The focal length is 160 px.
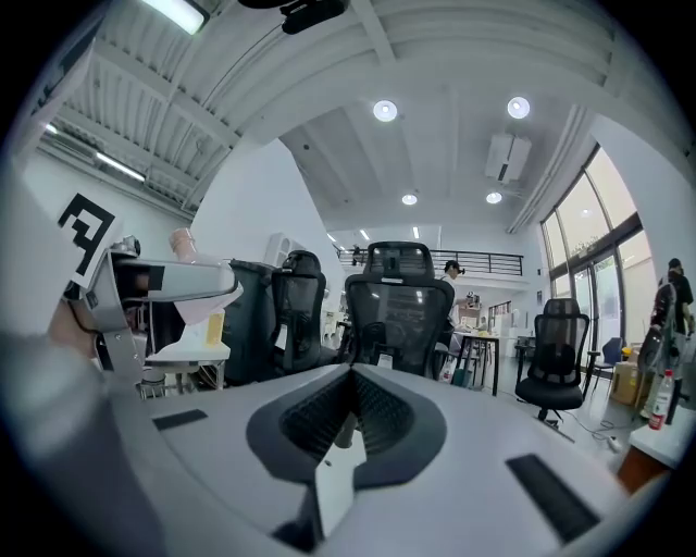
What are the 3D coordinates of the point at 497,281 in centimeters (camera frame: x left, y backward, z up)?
(-543.1, -482.9, 4.6)

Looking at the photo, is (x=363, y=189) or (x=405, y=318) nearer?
(x=405, y=318)

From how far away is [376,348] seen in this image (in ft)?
2.447

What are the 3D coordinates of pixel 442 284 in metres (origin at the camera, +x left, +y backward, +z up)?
(-0.383, -0.629, -0.008)

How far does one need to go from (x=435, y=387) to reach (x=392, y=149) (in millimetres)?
5651

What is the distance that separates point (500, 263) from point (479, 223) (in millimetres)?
1700

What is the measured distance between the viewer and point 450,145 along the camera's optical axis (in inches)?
127.32

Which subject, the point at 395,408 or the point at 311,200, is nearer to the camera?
the point at 395,408

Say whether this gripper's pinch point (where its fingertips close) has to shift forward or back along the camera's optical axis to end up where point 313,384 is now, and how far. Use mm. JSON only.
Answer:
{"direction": "back", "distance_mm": 29}

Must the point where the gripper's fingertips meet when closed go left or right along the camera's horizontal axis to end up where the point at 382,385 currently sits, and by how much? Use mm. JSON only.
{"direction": "right", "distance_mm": 24}

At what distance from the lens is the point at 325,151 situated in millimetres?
4416

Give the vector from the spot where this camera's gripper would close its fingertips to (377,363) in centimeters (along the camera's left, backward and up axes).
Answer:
(-14.1, -62.4, -33.6)

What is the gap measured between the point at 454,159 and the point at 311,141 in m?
4.289

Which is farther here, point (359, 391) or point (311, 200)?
point (311, 200)

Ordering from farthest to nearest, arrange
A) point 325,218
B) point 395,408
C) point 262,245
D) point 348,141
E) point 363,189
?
point 325,218 → point 363,189 → point 348,141 → point 262,245 → point 395,408

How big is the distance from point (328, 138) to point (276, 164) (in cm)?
275.3

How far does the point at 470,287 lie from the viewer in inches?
210.41

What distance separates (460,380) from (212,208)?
10.831 feet

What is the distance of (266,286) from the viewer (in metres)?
1.187

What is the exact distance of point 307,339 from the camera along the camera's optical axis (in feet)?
3.305

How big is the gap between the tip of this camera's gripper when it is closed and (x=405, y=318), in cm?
68.5

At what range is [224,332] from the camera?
997 millimetres

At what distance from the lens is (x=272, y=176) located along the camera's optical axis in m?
2.343

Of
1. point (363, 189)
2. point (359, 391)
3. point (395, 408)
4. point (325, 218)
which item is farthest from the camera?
point (325, 218)

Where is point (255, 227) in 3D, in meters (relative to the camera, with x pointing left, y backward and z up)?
(1.422, -2.198, 0.820)

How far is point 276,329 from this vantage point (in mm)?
1116

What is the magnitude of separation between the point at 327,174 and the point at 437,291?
20.580ft
